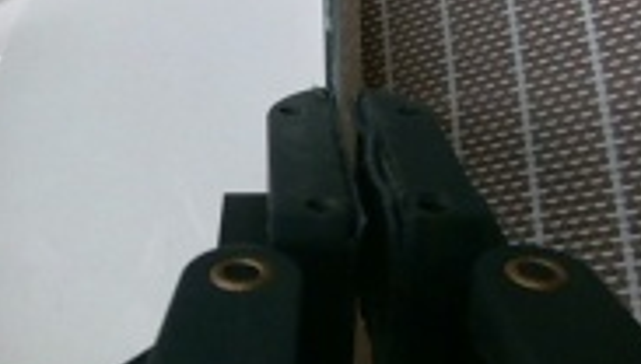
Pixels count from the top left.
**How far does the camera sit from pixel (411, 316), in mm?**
Roughly 77 millimeters.

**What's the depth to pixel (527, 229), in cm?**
Estimated at 12.7 centimeters.

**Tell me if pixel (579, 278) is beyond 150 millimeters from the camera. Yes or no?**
no

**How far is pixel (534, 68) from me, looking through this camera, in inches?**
Close to 5.2 inches.

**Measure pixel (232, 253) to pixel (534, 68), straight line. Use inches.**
Straight line: 3.2 inches.

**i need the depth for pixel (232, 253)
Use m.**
Roughly 0.073 meters from the viewpoint.

